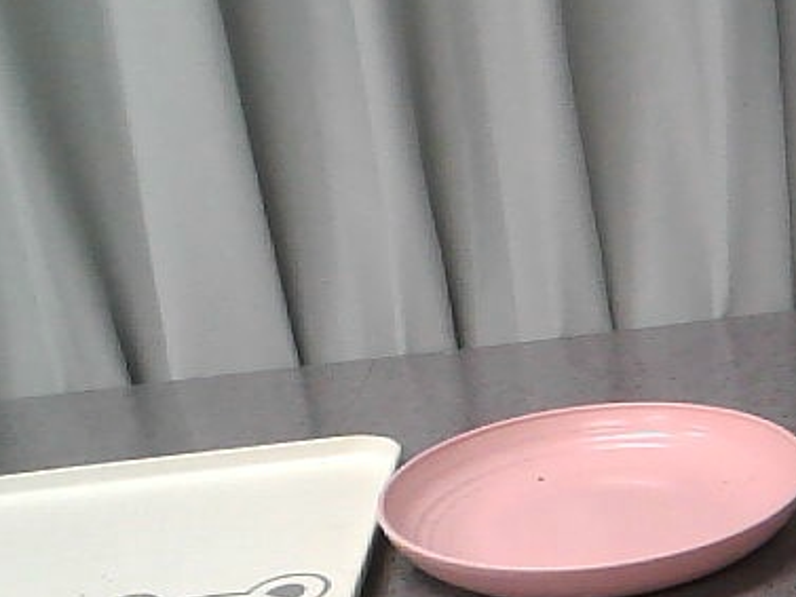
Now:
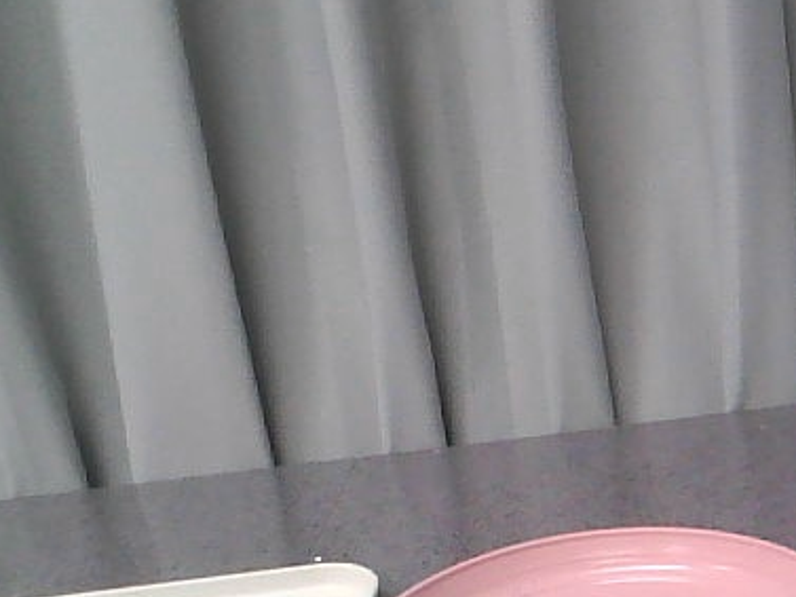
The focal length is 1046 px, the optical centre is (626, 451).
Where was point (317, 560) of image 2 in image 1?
[345, 434]
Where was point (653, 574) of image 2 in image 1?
[639, 442]
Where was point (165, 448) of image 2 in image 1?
[200, 349]
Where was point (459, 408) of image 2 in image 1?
[468, 315]
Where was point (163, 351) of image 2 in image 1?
[197, 258]
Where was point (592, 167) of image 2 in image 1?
[590, 88]
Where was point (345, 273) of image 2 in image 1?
[362, 187]
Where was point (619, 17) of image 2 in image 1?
out of view
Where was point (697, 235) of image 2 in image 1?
[689, 153]
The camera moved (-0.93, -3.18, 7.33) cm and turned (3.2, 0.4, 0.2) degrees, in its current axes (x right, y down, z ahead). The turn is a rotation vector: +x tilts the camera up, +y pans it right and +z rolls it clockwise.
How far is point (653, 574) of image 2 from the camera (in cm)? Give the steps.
In image 1: (639, 442)
Lens distortion: small
Without the rotation = (639, 442) rotated by (-3.2, -0.4, -0.2) degrees = (632, 500)
Parallax in y = 500 − 574 = -74 px
Pixels from centre = 500 − 451 = 49 px
Depth = (focal length × move down − pixels from centre × move ahead) ÷ parallax = (1046 × (-3.18) − 49 × 7.33) ÷ (-74) = (-3326.28 − 359.17) ÷ (-74) = -3685.45 ÷ (-74) = 49.8 cm
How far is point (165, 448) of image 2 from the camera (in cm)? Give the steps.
In image 1: (200, 349)
Lens distortion: small
Without the rotation = (200, 349) rotated by (-3.2, -0.4, -0.2) degrees = (193, 409)
Parallax in y = 409 − 448 = -39 px
Pixels from centre = 409 − 451 = -42 px
Depth = (focal length × move down − pixels from centre × move ahead) ÷ parallax = (1046 × (-3.18) − (-42) × 7.33) ÷ (-39) = (-3326.28 − (-307.86)) ÷ (-39) = -3018.42 ÷ (-39) = 77.4 cm
